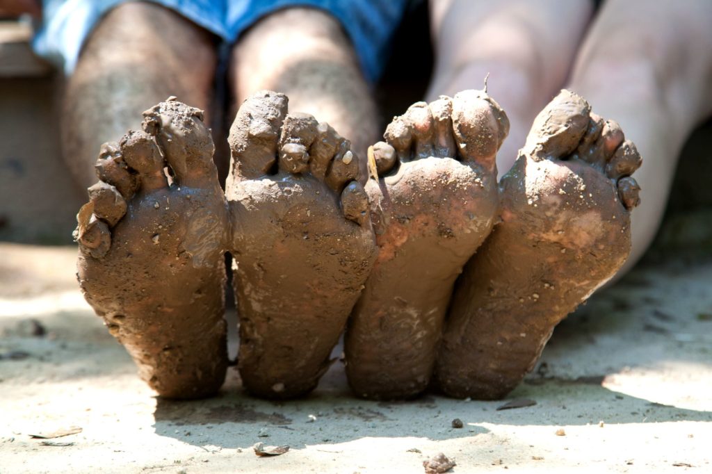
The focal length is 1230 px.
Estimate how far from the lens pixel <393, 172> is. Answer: 84.3 cm
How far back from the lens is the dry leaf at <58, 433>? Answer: 84.2 cm
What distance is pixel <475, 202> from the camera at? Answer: 82.3 cm
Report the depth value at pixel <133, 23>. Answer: 118.3 cm
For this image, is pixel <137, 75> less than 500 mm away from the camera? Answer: no
